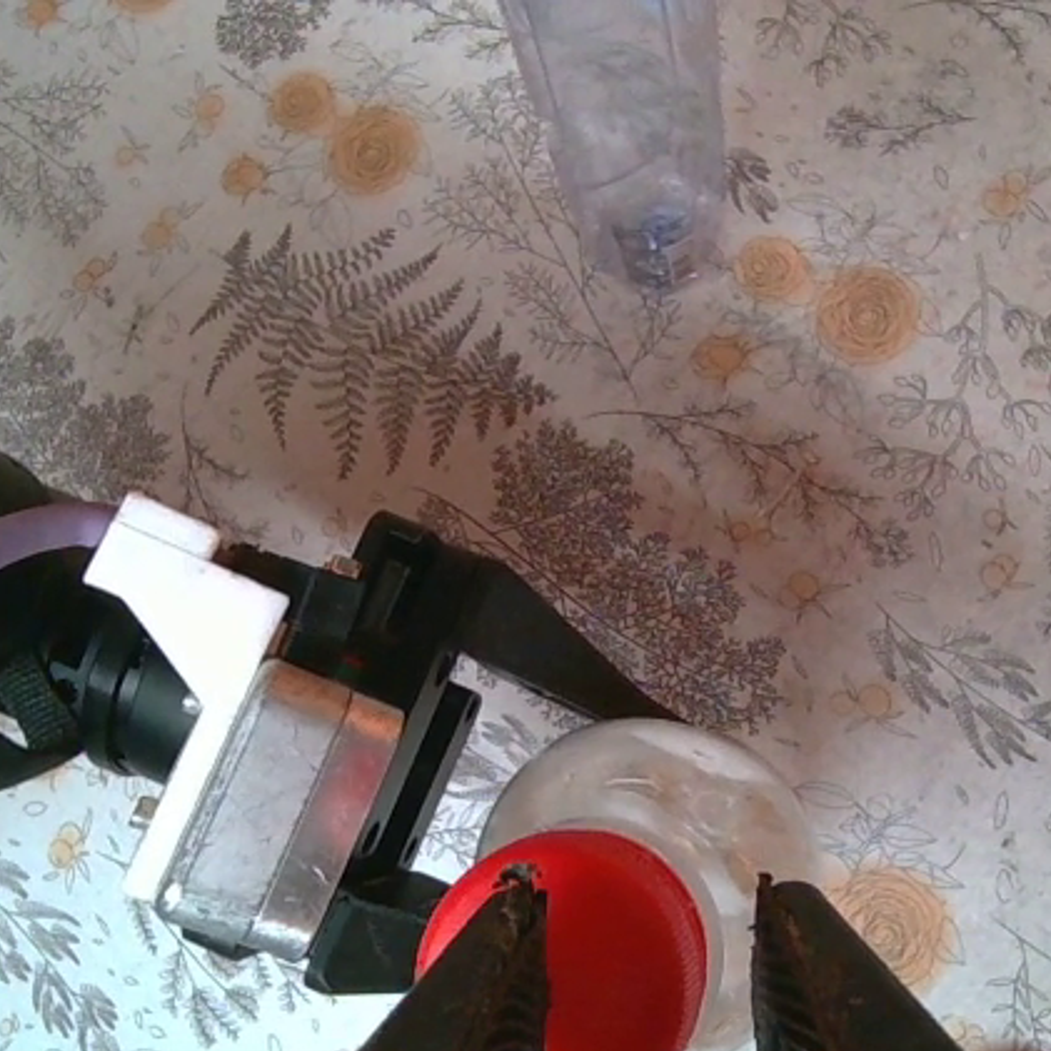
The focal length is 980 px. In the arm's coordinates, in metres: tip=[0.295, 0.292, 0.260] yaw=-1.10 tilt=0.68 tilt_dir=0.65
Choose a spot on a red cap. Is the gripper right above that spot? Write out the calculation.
Red cap: pixel (585, 1007)
Going straight down, the gripper lands at: (652, 931)
Offset right in the picture ≈ -0.007 m
Offset up in the picture ≈ -0.008 m
Picture right, in the arm's axes = (cos(yaw), sin(yaw)) = (cos(-1.10), sin(-1.10)) = (0.454, -0.891)
Picture up, in the arm's axes = (-sin(yaw), cos(yaw)) = (0.891, 0.454)
Move = offset right × picture right + offset up × picture up = -0.007 × (0.454, -0.891) + (-0.008) × (0.891, 0.454) = (-0.010, 0.003) m
New position = tip + move = (0.295, 0.292) + (-0.010, 0.003) = (0.285, 0.295) m
Length of the move = √((-0.010)² + 0.003²) = 0.010 m
Lined up (within 0.02 m)? 0.010 < 0.02, so yes
